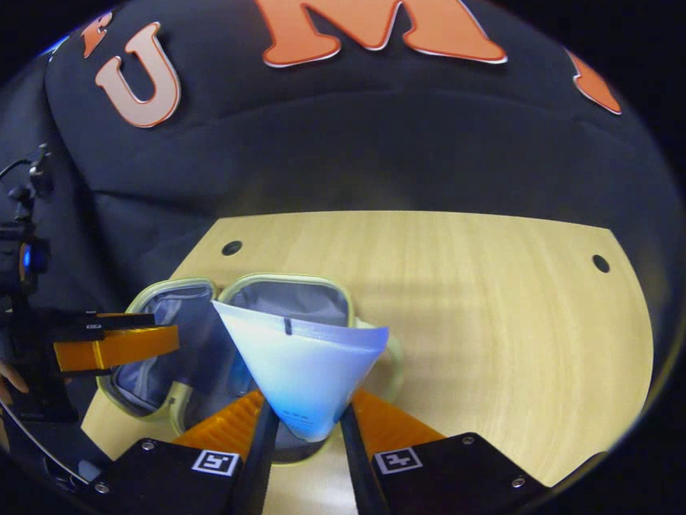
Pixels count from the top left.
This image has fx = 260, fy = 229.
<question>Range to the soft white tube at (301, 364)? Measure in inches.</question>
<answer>Maybe 3.1 in.</answer>
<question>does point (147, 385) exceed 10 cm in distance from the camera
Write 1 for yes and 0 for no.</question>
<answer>1</answer>
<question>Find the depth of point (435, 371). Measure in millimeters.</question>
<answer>308 mm.</answer>
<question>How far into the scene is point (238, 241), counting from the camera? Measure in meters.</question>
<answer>0.626 m, roughly.</answer>
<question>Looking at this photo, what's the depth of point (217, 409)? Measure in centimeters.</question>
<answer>About 25.7 cm.</answer>
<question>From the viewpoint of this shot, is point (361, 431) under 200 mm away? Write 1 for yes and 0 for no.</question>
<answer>1</answer>
